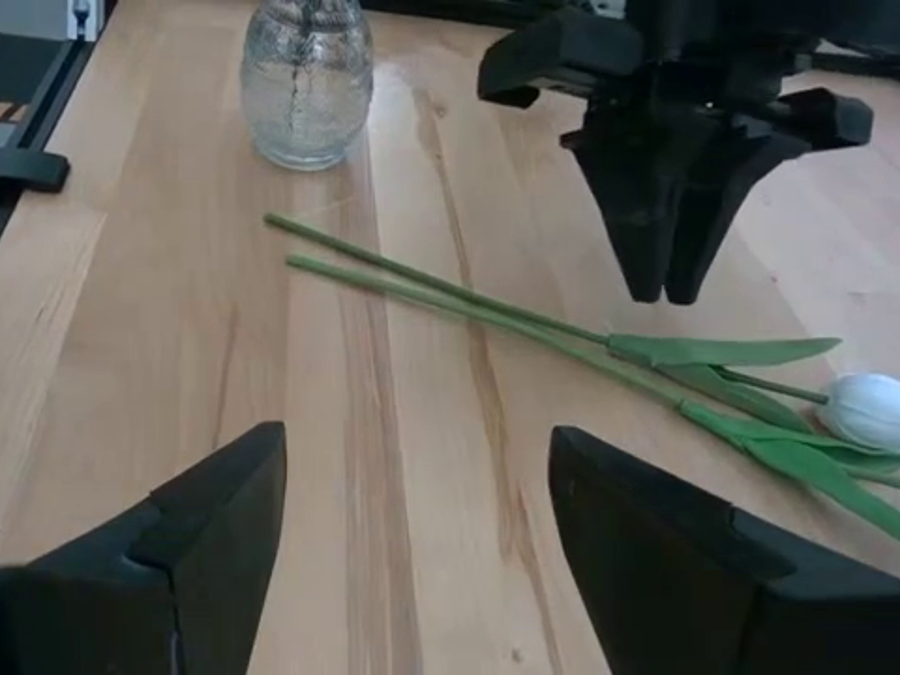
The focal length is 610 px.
Operator: I want to know how far the thin green stem @ (814, 396) is from the camera. Tell me briefly.
Robot: Looks like 28.7 centimetres.
Operator: is the thin green stem @ (814, 396) on the gripper's right side
Robot: Yep.
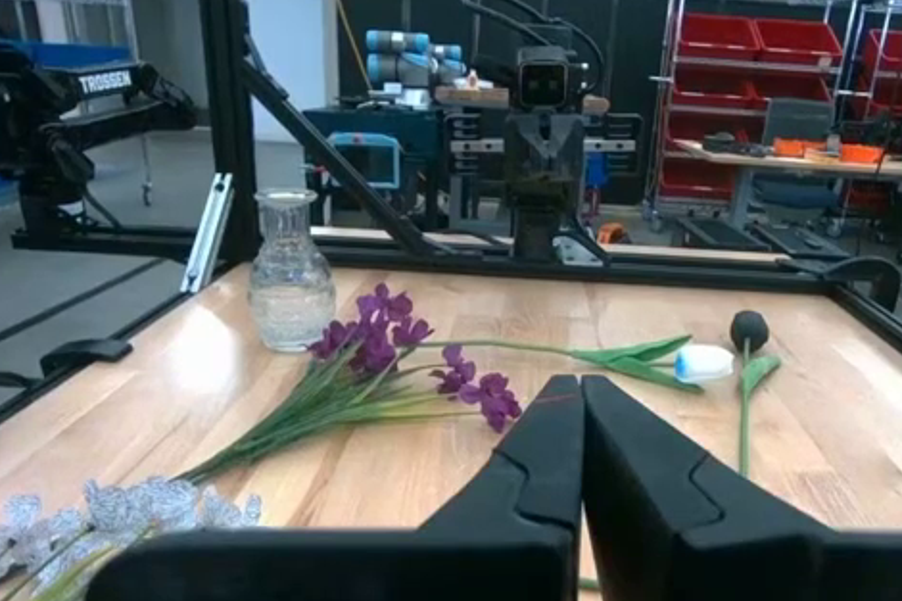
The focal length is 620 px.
Operator: I want to know how far the purple flower @ (411, 333) is from the camera. Tell me briefly.
Robot: Looks like 47.0 centimetres.
Operator: is the purple flower @ (411, 333) on the gripper's right side
Robot: Nope.
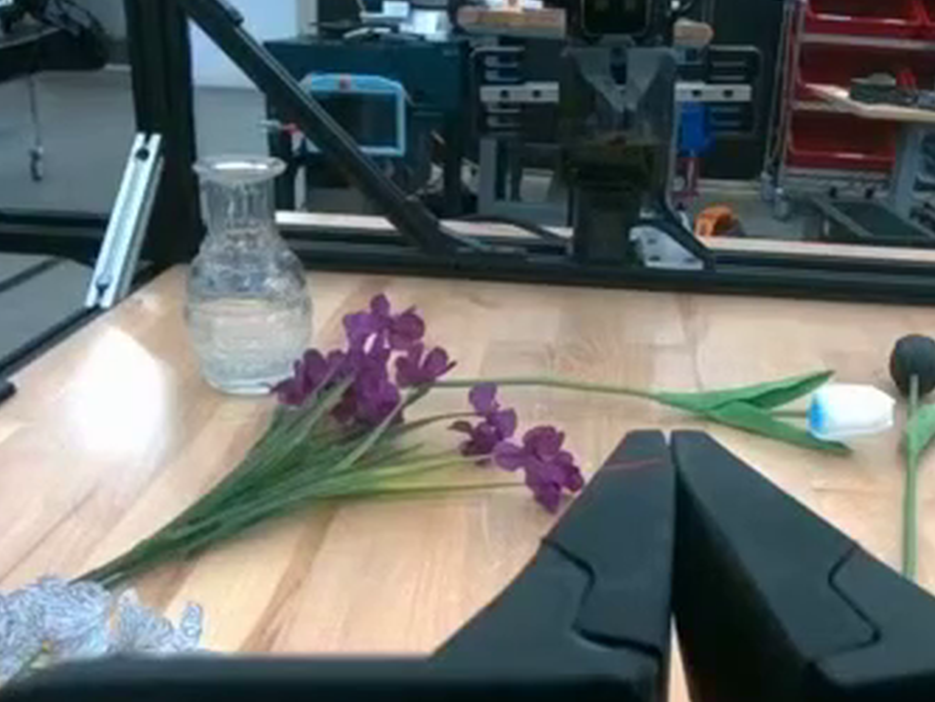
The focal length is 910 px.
Operator: I want to know how far the purple flower @ (498, 428) is from the camera. Tell me briefly.
Robot: Looks like 48.3 centimetres.
Operator: is the white bud on the gripper's right side
Robot: Yep.
